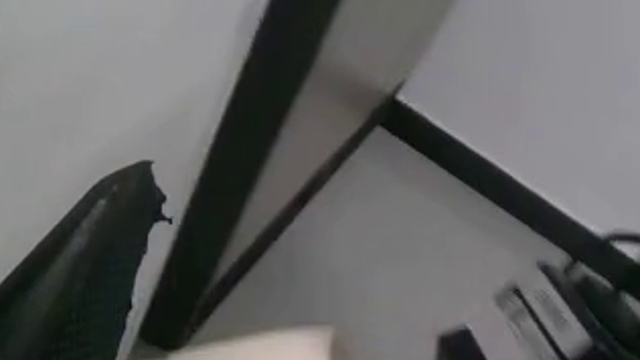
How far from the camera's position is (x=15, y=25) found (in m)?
0.256

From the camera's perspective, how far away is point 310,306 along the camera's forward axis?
0.881 meters

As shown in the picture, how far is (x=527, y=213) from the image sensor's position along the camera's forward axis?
1057 millimetres

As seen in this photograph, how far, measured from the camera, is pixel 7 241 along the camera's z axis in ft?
1.014

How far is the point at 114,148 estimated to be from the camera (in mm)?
361

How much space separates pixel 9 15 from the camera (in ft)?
0.820

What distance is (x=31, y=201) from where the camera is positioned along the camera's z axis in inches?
12.35

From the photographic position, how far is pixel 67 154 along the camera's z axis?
32.7 cm
